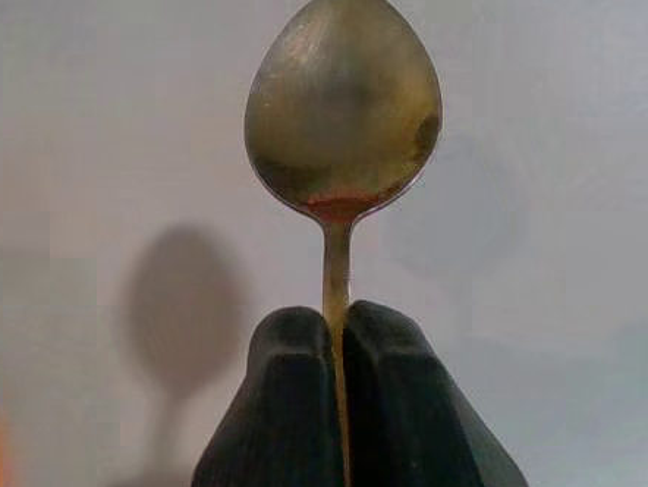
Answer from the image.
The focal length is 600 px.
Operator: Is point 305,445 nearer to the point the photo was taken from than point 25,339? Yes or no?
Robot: Yes
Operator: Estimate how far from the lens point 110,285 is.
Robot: About 18 cm
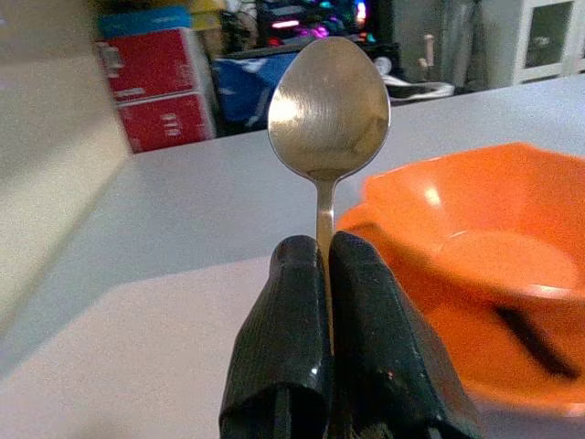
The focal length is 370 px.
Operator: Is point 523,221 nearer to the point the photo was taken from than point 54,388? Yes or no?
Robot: No
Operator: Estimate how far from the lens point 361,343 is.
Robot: About 6 cm
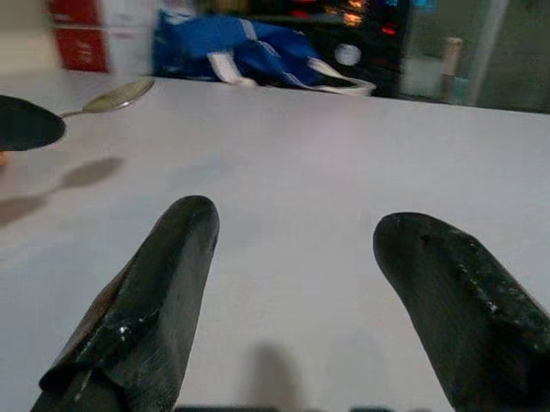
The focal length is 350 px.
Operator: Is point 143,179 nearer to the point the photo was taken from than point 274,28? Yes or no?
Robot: Yes
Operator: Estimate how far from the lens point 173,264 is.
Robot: About 7 cm
